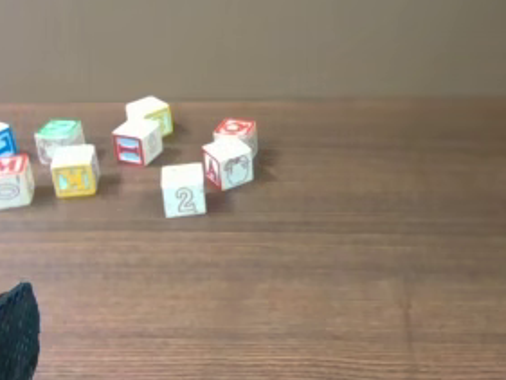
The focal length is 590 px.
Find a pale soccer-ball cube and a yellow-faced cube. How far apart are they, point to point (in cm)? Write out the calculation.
Pale soccer-ball cube: pixel (184, 190), depth ~ 43.1 cm
Yellow-faced cube: pixel (76, 157), depth ~ 46.2 cm
Offset across the image ~ 9.5 cm
Depth offset = 46.2 - 43.1 = 3.1 cm
Distance = sqrt(offset across the image**2 + depth offset**2) = sqrt(9.5**2 + 3.1**2) = 10.0 cm
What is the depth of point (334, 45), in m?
0.62
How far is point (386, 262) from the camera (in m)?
0.39
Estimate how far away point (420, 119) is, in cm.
58.8
